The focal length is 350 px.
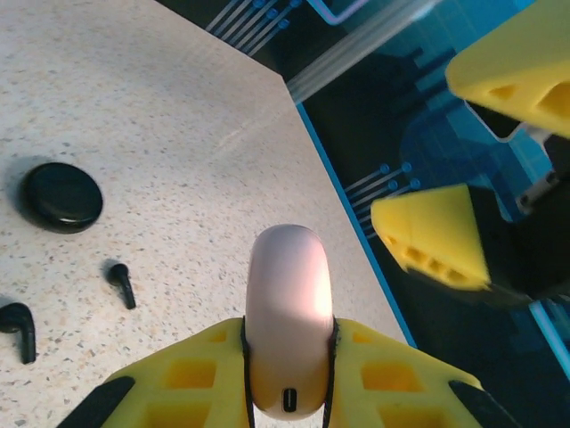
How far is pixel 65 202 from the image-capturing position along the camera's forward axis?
21.8 centimetres

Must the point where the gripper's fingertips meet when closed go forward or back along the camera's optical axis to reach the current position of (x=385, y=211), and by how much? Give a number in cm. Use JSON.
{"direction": "forward", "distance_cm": 8.1}

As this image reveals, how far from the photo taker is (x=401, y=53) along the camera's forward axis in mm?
680

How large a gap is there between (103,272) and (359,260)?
1.505ft

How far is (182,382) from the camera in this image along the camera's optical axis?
0.071m

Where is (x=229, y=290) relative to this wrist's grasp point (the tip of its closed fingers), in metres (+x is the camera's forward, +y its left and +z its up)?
(0.232, 0.053, -0.037)

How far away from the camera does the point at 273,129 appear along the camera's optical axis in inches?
22.78

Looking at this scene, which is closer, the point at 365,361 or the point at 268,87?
the point at 365,361

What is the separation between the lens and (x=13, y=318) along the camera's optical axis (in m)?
0.176

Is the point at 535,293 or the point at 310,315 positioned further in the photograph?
the point at 535,293

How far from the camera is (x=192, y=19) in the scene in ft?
1.689

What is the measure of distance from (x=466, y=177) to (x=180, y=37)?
0.527m

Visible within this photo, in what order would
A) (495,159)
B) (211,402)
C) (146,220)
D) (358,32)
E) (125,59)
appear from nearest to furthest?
(211,402) → (146,220) → (125,59) → (495,159) → (358,32)

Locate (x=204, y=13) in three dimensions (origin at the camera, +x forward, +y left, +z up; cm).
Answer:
(51.6, 12.1, 29.9)

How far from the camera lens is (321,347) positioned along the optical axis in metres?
0.074

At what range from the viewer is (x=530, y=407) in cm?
57.7

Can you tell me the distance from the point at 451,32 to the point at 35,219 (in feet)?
2.327

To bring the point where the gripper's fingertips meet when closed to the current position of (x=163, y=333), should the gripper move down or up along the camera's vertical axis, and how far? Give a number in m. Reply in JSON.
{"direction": "down", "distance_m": 0.053}

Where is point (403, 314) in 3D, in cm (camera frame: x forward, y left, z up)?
(68.1, -23.5, -19.9)

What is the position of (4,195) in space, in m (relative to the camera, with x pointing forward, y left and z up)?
(0.208, 0.171, 0.011)

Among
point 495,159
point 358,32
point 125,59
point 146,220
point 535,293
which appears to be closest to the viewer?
point 535,293

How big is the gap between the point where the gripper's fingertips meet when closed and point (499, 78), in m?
0.091

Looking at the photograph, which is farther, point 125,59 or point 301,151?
point 301,151

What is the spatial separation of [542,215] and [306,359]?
15.3cm

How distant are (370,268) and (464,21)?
1.571ft

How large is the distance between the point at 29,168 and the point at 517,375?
73.8 cm

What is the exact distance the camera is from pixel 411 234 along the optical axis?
169 mm
